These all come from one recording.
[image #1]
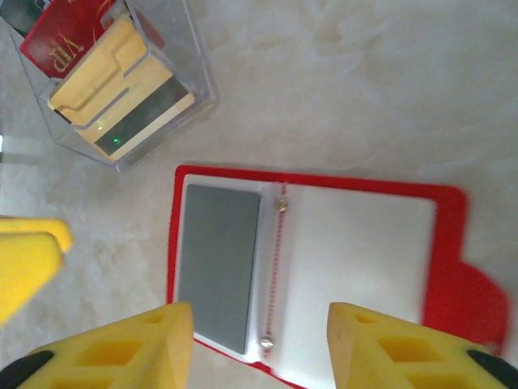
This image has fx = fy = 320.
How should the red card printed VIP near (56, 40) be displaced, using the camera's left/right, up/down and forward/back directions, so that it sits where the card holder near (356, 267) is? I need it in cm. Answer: right 16.9; down 12.9; back 5.8
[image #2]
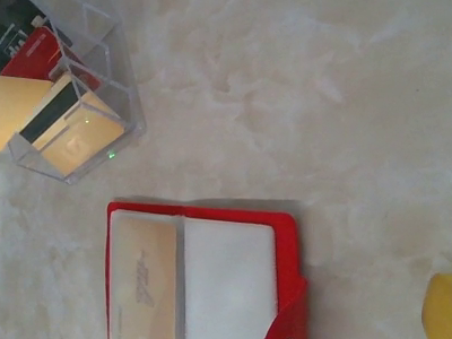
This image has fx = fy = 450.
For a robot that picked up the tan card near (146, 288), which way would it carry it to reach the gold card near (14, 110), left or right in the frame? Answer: left
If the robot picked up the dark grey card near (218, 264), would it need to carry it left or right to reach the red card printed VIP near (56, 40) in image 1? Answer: left
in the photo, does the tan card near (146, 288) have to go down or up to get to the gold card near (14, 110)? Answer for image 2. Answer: up
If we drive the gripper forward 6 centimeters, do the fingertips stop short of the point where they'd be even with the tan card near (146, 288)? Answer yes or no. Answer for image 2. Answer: Yes
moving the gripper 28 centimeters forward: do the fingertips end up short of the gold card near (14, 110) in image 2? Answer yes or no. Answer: No
